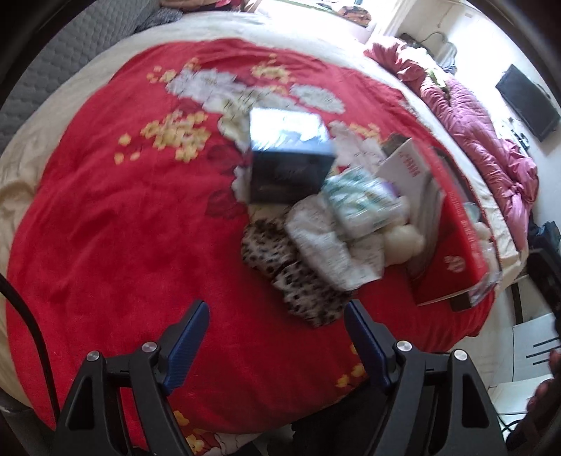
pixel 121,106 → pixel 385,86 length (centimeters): 76
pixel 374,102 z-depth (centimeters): 41
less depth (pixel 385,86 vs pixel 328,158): pixel 328,158
